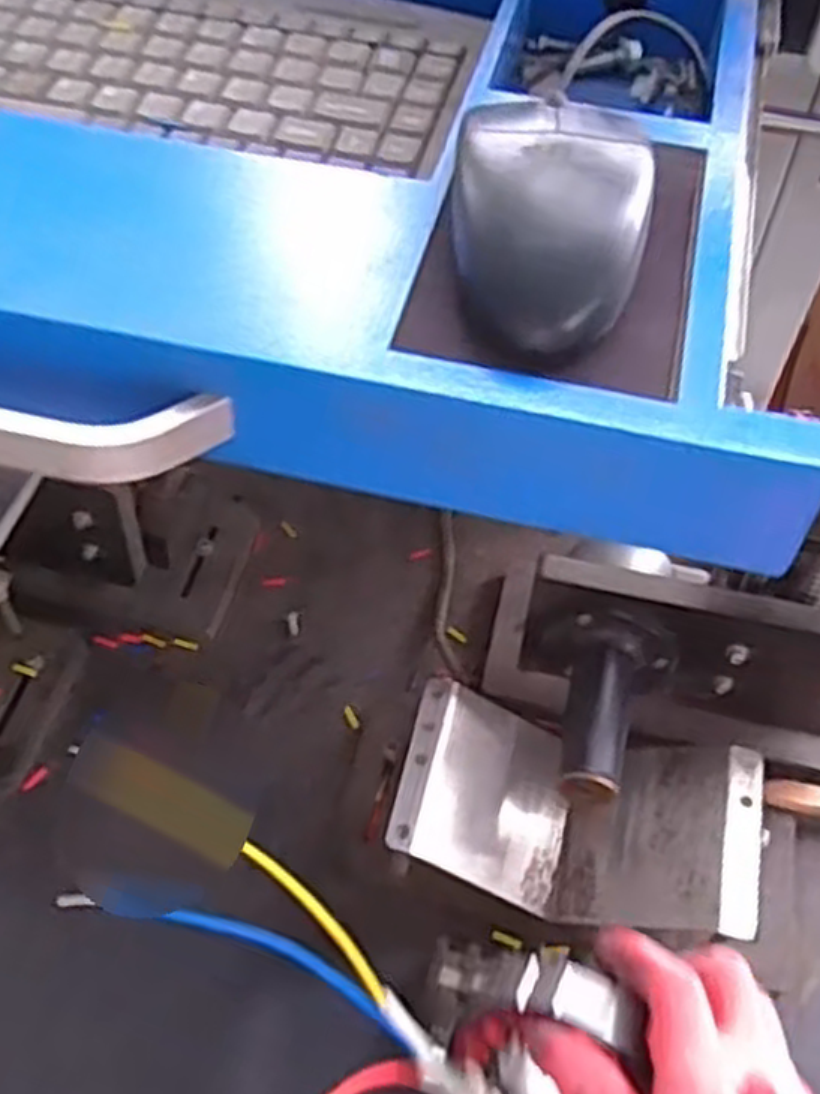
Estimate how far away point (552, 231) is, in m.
0.298
